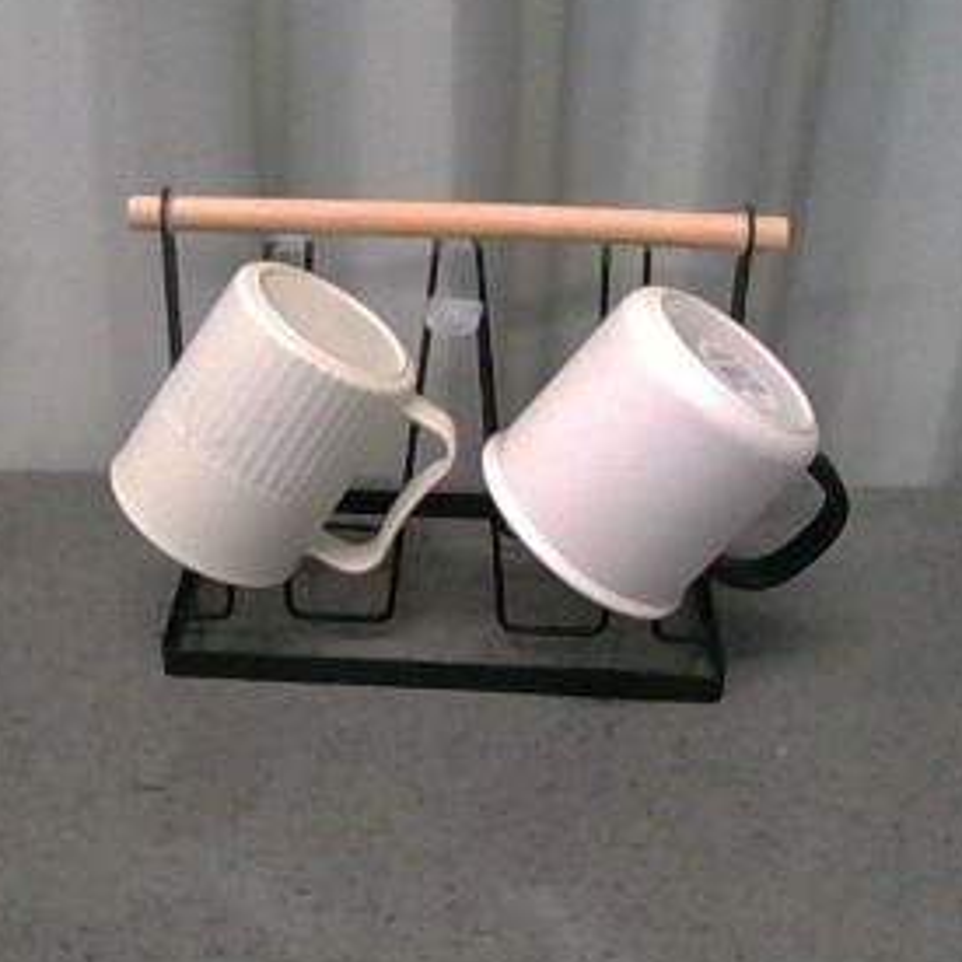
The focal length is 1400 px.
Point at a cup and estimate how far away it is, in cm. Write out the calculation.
Position in the image: (285, 393)
Edges: (206, 575), (376, 319)
Size in the image = sqrt((376 - 206)^2 + (575 - 319)^2) = 307 px
Real size ≈ 11.4 cm
Distance = focal length * real size / size in the image = 1400 * 11.4 / 307 = 52.0 cm
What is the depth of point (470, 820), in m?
0.494
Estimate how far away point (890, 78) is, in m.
0.625
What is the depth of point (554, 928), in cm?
45.1
